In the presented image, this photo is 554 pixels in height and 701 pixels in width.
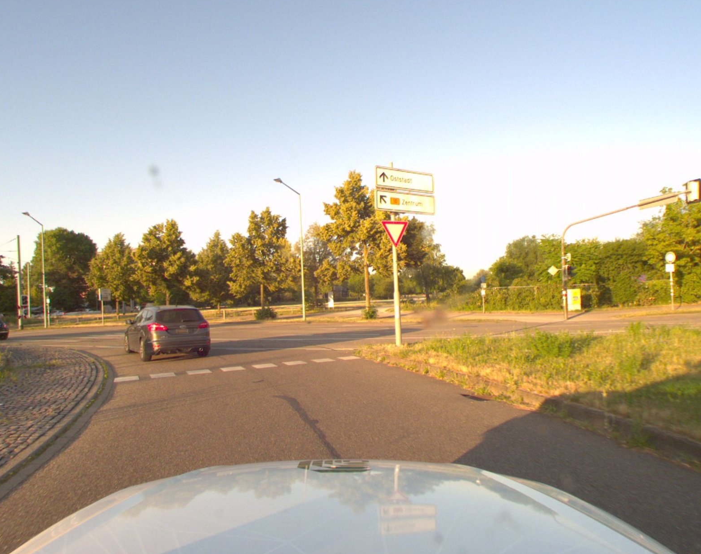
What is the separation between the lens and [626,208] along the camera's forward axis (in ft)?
72.6

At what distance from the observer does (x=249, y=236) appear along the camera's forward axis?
1363 inches

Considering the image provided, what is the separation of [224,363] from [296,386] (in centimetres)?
374

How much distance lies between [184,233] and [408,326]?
25.2 metres

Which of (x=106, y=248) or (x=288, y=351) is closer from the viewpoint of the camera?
(x=288, y=351)

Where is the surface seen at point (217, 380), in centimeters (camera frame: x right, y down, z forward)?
(-263, 199, 831)

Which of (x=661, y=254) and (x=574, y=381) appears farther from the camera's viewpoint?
(x=661, y=254)

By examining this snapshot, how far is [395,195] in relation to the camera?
12.0m

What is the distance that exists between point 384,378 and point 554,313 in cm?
2468

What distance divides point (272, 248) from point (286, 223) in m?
3.07

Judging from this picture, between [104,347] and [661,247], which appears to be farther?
[661,247]

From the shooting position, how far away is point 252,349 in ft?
45.3

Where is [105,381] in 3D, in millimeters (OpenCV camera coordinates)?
(-4973, 2077, 8490)

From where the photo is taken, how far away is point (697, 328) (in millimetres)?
11039

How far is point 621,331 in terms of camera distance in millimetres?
12016

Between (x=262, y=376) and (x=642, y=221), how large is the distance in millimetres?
36449

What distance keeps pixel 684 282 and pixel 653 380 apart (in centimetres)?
3254

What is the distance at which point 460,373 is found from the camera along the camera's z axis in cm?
782

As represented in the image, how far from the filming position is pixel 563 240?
35.5 metres

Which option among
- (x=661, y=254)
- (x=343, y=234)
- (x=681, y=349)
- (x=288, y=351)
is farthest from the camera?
(x=661, y=254)

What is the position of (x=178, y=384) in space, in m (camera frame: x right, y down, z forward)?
(-3.26, 2.00, 7.97)

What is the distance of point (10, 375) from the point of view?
357 inches

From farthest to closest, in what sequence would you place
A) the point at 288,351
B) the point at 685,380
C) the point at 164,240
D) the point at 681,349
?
the point at 164,240
the point at 288,351
the point at 681,349
the point at 685,380
